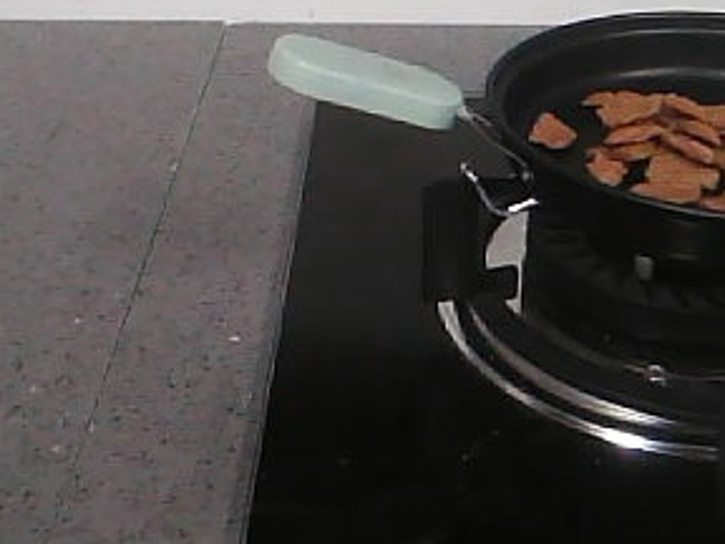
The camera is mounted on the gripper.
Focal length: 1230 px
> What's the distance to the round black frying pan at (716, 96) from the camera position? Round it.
Estimated at 49 centimetres.
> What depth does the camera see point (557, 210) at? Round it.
Roughly 39 centimetres.
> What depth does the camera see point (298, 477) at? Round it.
Roughly 40 centimetres from the viewpoint.
